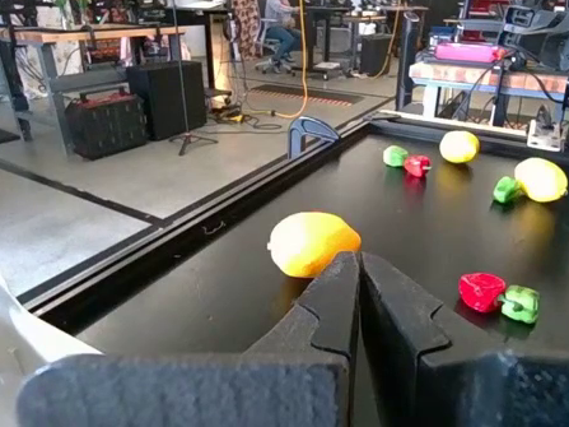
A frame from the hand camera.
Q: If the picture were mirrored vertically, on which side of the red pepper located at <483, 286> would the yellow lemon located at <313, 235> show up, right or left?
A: Left
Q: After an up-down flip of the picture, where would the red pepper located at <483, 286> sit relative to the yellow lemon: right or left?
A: Right
